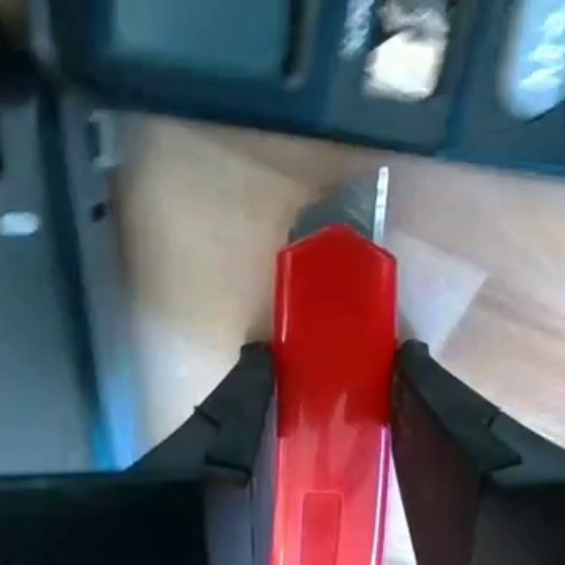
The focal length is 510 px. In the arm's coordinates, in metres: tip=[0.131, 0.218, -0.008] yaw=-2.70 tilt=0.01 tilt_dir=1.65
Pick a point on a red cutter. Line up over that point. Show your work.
Red cutter: at (333, 336)
Going straight down, the gripper lands at: (343, 369)
Offset right in the picture: about -0.003 m
Offset up in the picture: about 0.012 m
Picture right, in the arm's axes = (cos(yaw), sin(yaw)) = (cos(-2.70), sin(-2.70)) = (-0.904, -0.427)
Picture up, in the arm's axes = (-sin(yaw), cos(yaw)) = (0.427, -0.904)
Move = offset right * picture right + offset up * picture up = -0.003 * (-0.904, -0.427) + 0.012 * (0.427, -0.904) = (0.008, -0.010) m
New position = tip + move = (0.131, 0.218) + (0.008, -0.010) = (0.139, 0.208) m
Distance to move = sqrt(0.008^2 + (-0.010)^2) = 0.013 m
Already lined up (within 0.02 m)? 0.013 < 0.02, so yes
